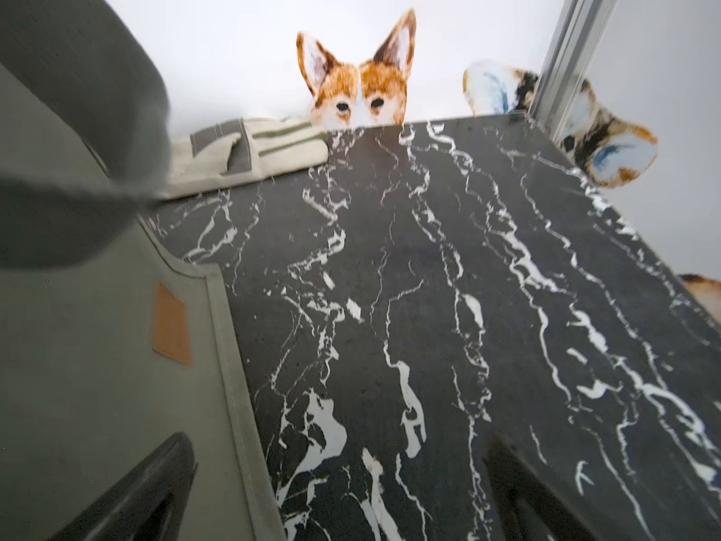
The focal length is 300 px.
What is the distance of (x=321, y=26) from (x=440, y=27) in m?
0.144

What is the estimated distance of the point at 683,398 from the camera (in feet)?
0.598

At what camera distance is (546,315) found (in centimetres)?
21.9

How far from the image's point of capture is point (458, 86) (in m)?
0.422

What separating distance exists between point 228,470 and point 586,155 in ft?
1.601

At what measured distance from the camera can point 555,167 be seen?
1.087ft

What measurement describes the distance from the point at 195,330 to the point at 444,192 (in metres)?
0.252

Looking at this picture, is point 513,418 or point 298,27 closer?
point 513,418

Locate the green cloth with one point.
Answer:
[38, 351]

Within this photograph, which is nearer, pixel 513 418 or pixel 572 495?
pixel 572 495

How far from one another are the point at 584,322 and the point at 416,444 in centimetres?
14.1

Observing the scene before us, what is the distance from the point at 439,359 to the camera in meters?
0.200

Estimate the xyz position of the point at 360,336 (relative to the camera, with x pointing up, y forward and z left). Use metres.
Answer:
(-0.043, 0.213, 0.001)

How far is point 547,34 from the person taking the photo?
0.395 meters

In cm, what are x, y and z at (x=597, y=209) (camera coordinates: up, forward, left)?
(5.0, 28.6, -21.1)

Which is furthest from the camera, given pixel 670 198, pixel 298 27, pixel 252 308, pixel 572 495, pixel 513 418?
pixel 298 27

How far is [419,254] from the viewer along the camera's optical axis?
0.259 m

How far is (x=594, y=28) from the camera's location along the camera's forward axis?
0.375 metres
